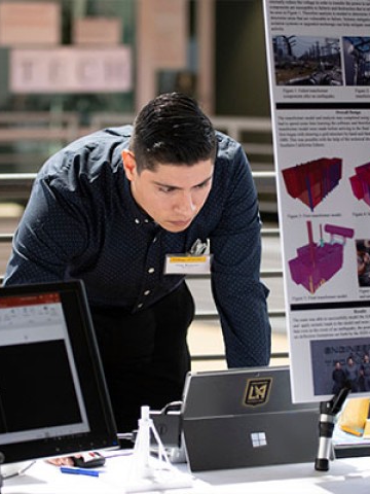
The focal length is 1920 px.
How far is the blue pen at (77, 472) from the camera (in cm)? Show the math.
Edge pixels: (60, 469), (100, 473)
Actual size parallel to the image plane ~ 8.0 cm
Apparent size = sqrt((100 - 60)**2 + (473 - 469)**2) = 40 px
Depth = focal length * actual size / apparent size = 1920 * 8.0 / 40 = 384.0 cm
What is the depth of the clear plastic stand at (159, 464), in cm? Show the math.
Edge pixels: (145, 405), (145, 491)
Actual size parallel to the image plane ~ 16.7 cm
Apparent size = 491 - 405 = 86 px
Depth = focal length * actual size / apparent size = 1920 * 16.7 / 86 = 372.8 cm
